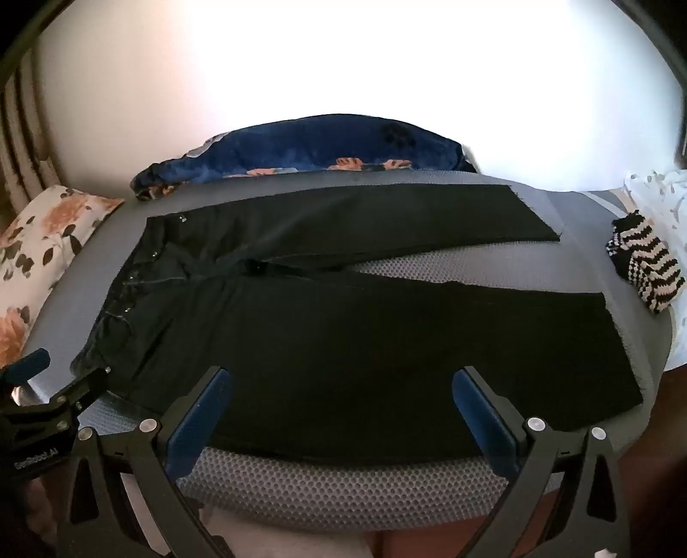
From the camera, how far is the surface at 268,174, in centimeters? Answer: Maybe 52.5 cm.
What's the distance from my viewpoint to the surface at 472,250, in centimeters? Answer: Looks like 34.5 cm.
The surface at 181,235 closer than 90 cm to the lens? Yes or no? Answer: yes
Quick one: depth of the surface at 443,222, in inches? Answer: The surface at 443,222 sits about 14.9 in away.
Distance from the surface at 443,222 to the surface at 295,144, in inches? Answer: I'd say 12.8 in.
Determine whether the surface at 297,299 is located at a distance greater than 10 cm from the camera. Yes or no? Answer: yes
